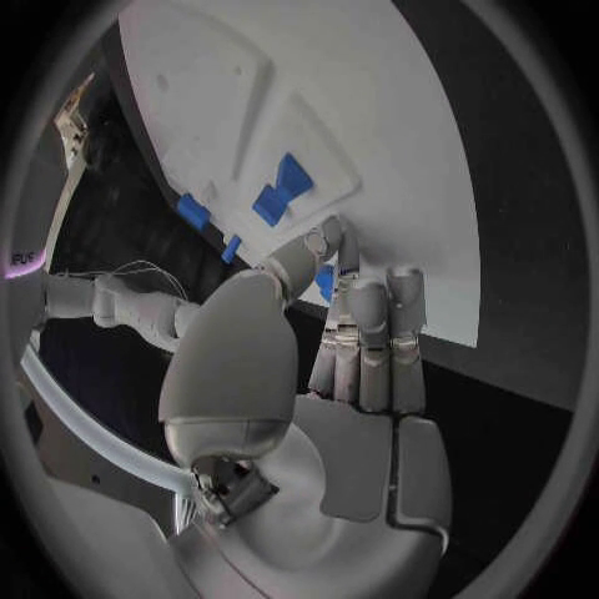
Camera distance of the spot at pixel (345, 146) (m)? 0.071 m
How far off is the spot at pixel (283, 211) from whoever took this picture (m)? 0.119 m
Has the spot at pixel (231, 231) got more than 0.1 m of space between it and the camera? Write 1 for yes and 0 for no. 1
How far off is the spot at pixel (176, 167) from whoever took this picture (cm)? 17.2 cm
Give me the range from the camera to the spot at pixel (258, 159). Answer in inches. 3.9 in
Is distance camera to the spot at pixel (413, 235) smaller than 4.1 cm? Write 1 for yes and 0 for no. 0
